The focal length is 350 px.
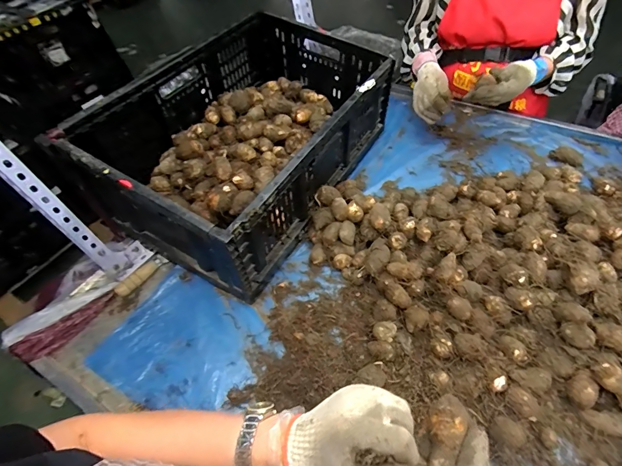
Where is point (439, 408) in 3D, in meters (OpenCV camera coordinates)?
(0.124, 0.167, 0.325)

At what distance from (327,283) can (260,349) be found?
17.3 centimetres

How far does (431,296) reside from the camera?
63.4 centimetres

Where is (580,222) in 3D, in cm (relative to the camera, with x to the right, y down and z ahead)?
(53.9, -2.1, 64.9)

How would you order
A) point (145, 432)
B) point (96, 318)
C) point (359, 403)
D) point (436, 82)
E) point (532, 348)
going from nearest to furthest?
point (359, 403), point (145, 432), point (532, 348), point (96, 318), point (436, 82)

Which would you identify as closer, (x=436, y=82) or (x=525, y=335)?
(x=525, y=335)

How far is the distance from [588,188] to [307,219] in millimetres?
637

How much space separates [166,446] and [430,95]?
2.731 ft

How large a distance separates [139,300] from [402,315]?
515 millimetres

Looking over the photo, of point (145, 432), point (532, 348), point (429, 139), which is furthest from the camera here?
point (429, 139)

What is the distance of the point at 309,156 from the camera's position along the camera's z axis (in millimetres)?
627

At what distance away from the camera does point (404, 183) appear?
85.2cm

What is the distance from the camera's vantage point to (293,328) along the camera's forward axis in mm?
640

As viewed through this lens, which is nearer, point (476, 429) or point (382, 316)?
point (476, 429)

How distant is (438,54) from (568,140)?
413 millimetres

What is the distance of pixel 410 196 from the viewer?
77.1 centimetres

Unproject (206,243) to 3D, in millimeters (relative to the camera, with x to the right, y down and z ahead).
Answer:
(-155, 16, 556)

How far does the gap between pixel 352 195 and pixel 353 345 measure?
0.317 m

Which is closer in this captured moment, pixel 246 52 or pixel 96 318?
pixel 96 318

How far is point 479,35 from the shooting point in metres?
0.823

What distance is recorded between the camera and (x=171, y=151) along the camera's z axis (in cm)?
82.0

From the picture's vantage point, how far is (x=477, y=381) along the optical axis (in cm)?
51.7

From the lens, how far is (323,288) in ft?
2.276
